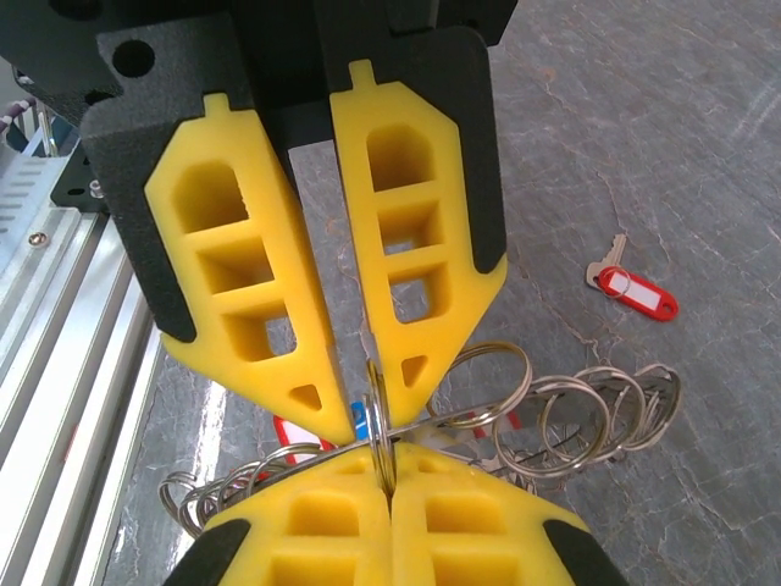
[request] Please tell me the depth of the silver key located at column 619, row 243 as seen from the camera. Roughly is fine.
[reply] About 31 cm.
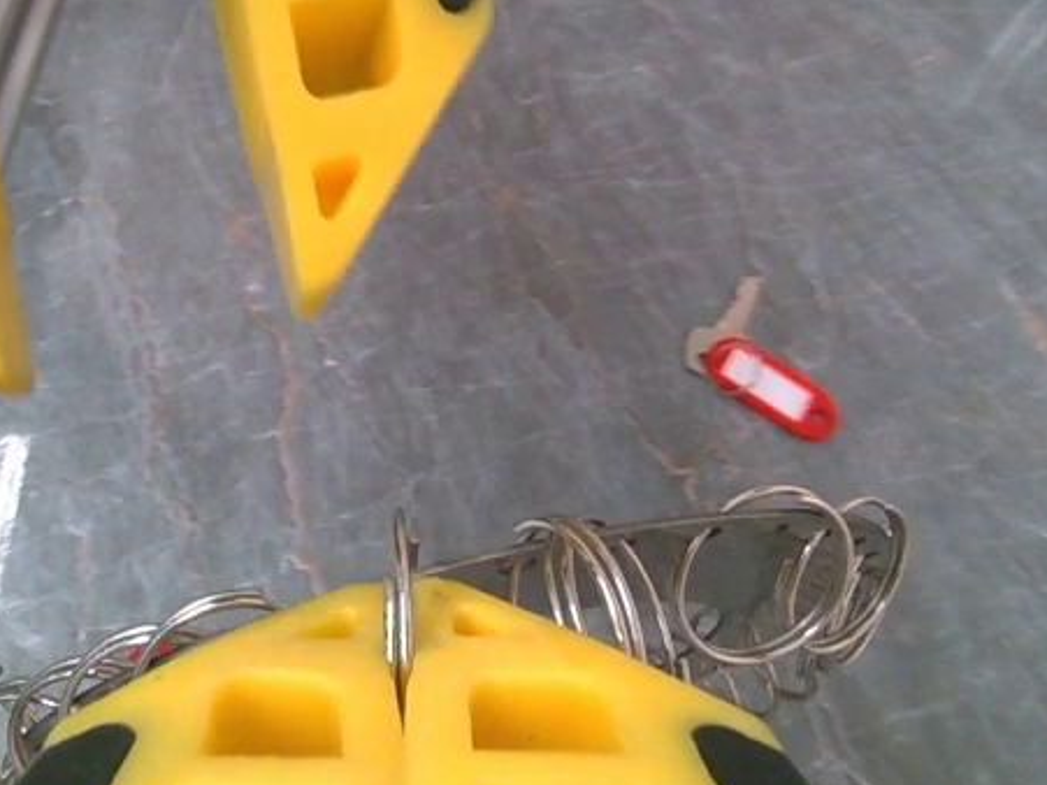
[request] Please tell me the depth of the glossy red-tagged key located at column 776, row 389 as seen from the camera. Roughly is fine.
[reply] About 31 cm.
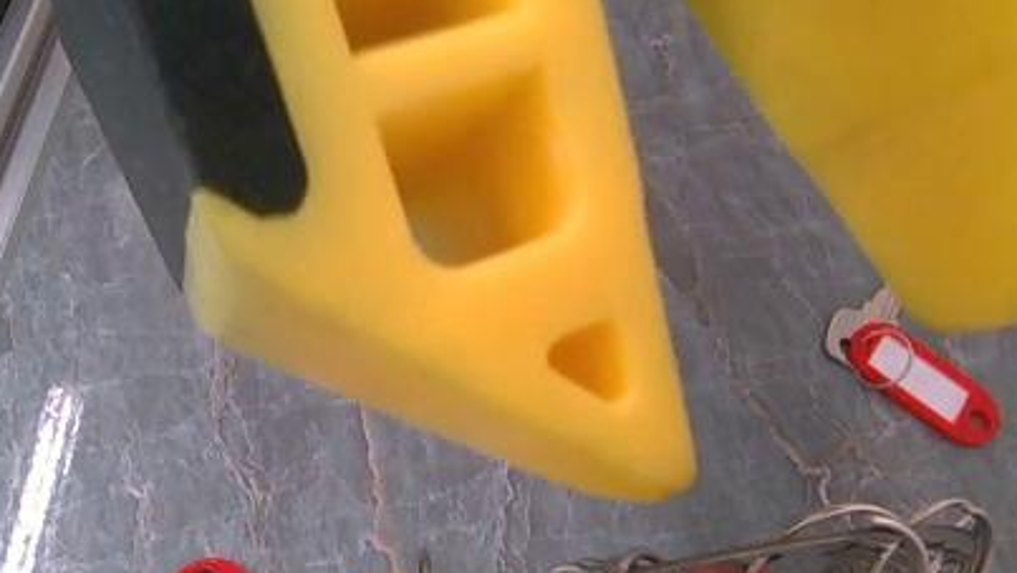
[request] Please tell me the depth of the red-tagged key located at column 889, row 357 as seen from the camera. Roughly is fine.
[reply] About 30 cm.
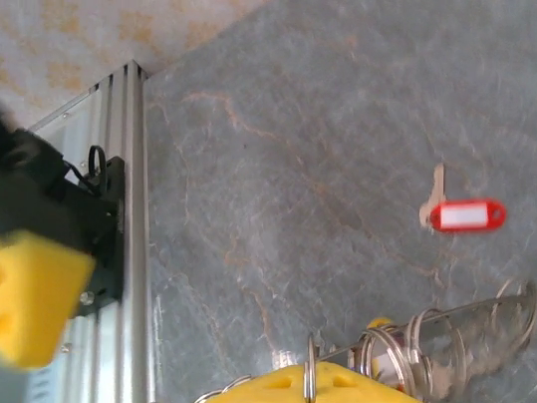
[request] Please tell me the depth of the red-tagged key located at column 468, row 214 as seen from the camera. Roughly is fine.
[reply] About 27 cm.
